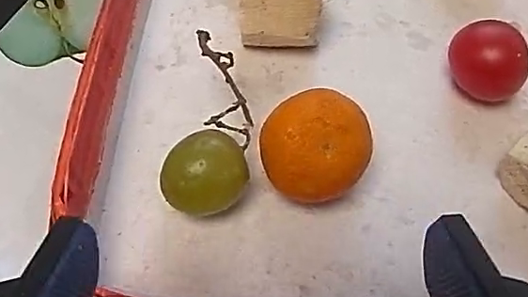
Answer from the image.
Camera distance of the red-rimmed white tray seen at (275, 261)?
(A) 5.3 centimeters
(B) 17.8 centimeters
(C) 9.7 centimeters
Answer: (B)
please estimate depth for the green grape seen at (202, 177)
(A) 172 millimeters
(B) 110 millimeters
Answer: (A)
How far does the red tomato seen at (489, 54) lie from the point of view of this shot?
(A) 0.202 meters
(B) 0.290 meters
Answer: (A)
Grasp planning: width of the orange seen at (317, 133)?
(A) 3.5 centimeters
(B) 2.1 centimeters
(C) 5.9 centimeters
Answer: (A)
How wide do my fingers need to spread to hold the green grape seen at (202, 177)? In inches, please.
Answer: 1.1 inches
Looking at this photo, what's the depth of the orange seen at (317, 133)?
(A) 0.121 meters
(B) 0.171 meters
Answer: (B)
